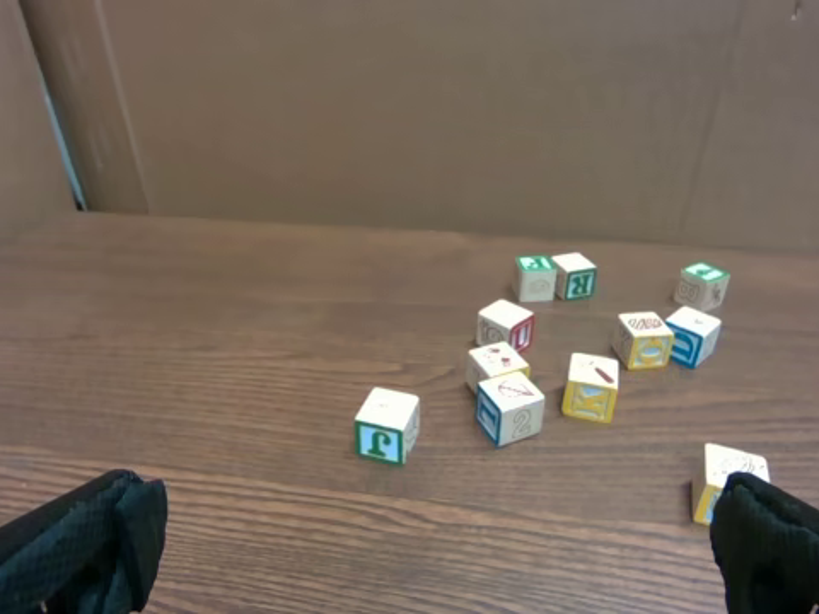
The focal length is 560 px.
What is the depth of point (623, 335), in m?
0.403
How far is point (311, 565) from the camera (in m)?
0.268
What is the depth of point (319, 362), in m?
0.412
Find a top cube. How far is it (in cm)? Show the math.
Location: (702, 283)
Opposite edges: (681, 279), (724, 293)
Size in the image = sqrt((724 - 681)^2 + (293 - 279)^2) = 45 px
Physical size ≈ 3.7 cm
Distance = focal length * physical size / size in the image = 560 * 3.7 / 45 = 46.0 cm
